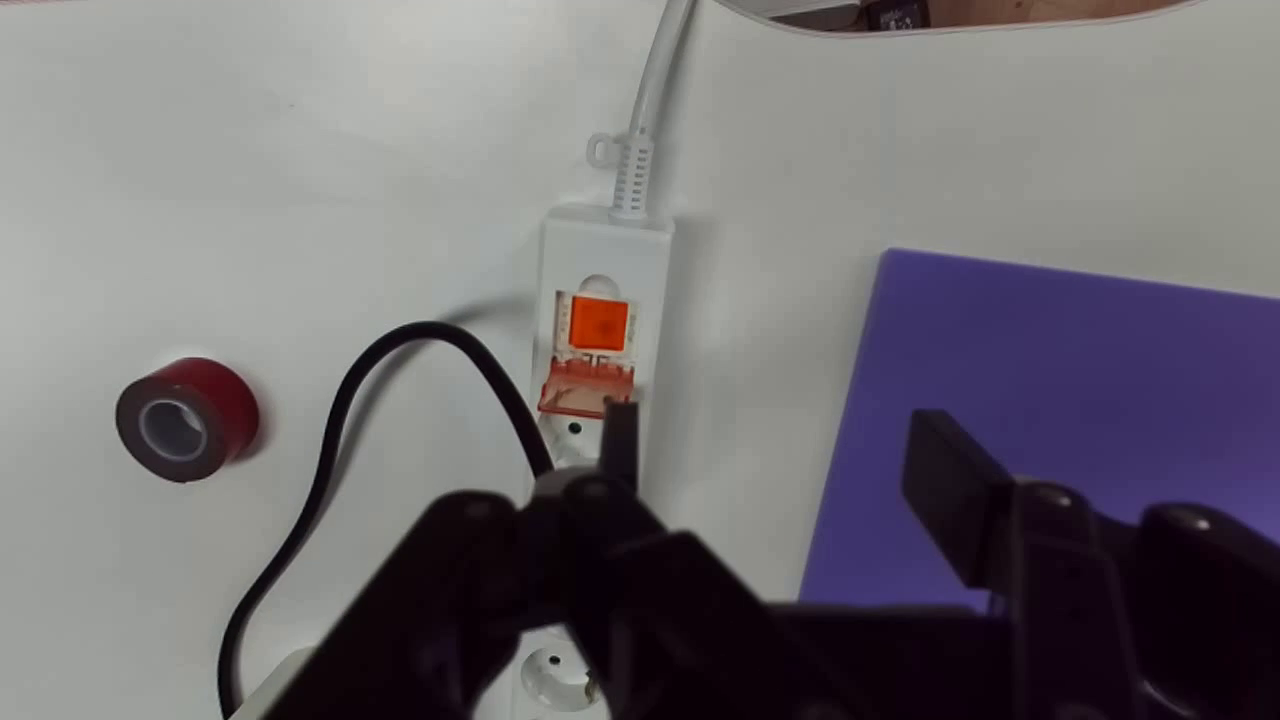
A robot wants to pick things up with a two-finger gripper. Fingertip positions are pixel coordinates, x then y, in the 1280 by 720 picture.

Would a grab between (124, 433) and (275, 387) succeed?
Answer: Yes

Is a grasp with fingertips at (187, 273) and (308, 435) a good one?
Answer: No

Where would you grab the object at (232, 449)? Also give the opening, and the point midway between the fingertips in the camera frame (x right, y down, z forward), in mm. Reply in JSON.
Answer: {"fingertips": [[144, 347], [251, 473]], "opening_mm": 72, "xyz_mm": [-203, 22, 334]}

